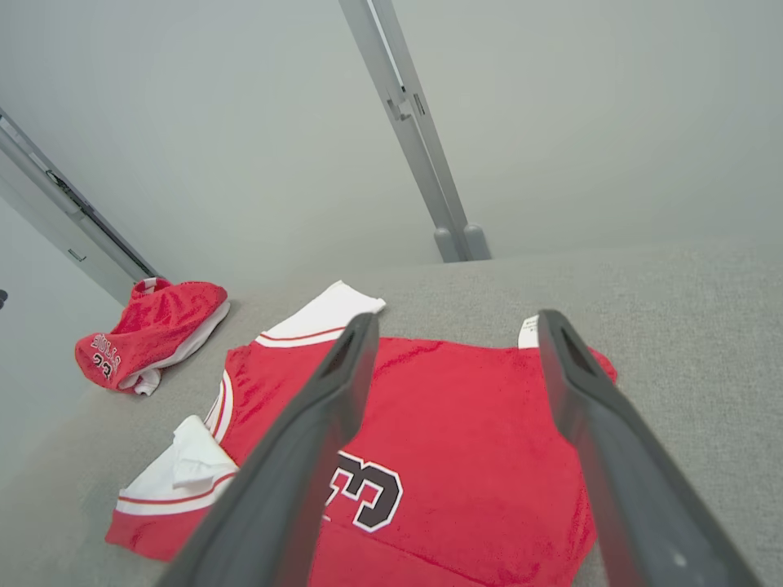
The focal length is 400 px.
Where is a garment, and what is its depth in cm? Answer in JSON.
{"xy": [172, 315], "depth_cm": 55.0}
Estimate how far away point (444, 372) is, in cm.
37.0
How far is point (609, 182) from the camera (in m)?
0.679
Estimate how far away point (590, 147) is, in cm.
64.9
